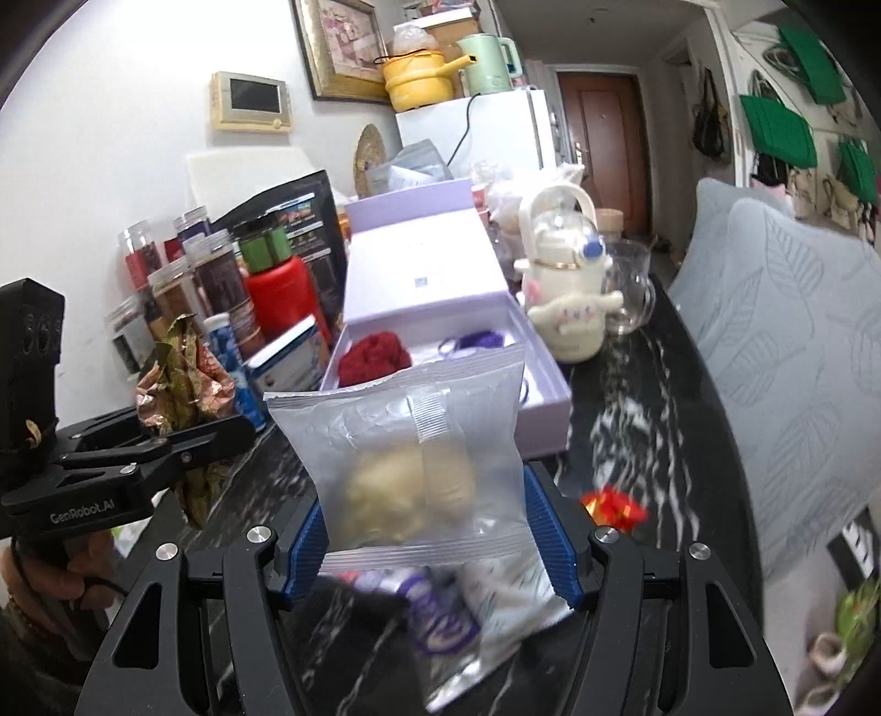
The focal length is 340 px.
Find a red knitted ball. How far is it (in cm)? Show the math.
Pixel: (380, 354)
Endpoints: (338, 367), (404, 347)
Span in the image = sqrt((404 - 338)^2 + (367 - 347)^2) = 69 px
True span ≈ 8.0 cm
Depth = focal length * true span / span in the image = 340 * 8.0 / 69 = 39.4 cm
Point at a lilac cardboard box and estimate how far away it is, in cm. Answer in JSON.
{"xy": [427, 279], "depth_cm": 45.7}
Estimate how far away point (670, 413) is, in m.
0.278
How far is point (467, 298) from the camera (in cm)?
43.0
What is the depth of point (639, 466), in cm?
24.3
